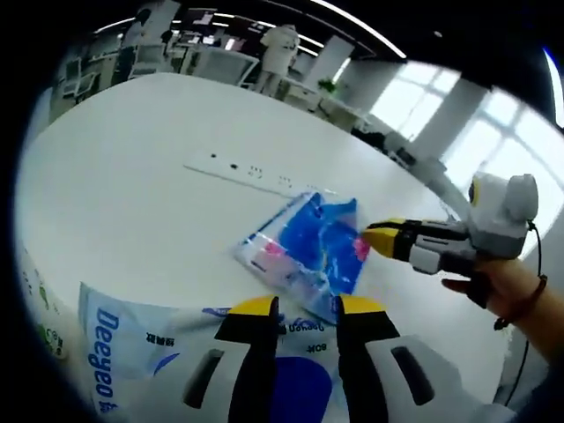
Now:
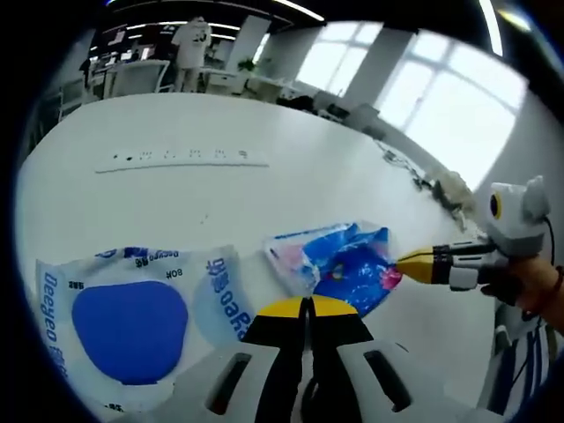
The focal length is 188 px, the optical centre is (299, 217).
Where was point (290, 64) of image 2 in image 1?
[367, 95]
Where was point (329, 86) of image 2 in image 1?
[401, 128]
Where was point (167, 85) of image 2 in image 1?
[249, 82]
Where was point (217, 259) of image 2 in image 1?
hidden
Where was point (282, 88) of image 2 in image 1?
[357, 119]
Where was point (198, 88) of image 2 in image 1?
[276, 94]
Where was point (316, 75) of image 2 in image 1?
[390, 113]
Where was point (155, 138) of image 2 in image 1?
[261, 150]
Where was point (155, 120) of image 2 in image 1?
[255, 124]
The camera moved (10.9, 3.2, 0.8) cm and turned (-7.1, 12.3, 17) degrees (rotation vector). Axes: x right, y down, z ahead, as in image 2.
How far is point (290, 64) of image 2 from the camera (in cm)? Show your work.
Match in image 1: (367, 95)
Lens distortion: too large to triangulate
Depth by eye ≈ 334.8 cm
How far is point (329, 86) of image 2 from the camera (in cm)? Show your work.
Match in image 1: (401, 128)
Lens distortion: too large to triangulate
Depth by eye ≈ 271.8 cm
